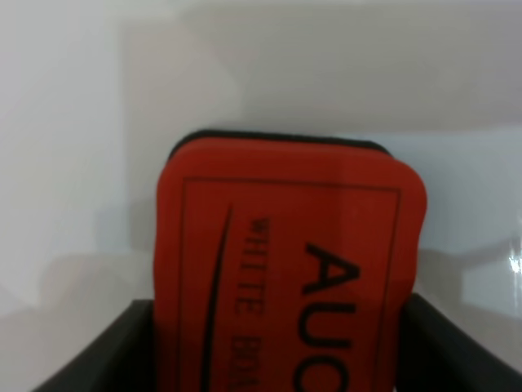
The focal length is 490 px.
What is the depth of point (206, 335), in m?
0.11
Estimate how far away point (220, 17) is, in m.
0.12
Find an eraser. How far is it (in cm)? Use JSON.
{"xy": [285, 270], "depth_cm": 10.7}
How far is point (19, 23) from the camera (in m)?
0.12
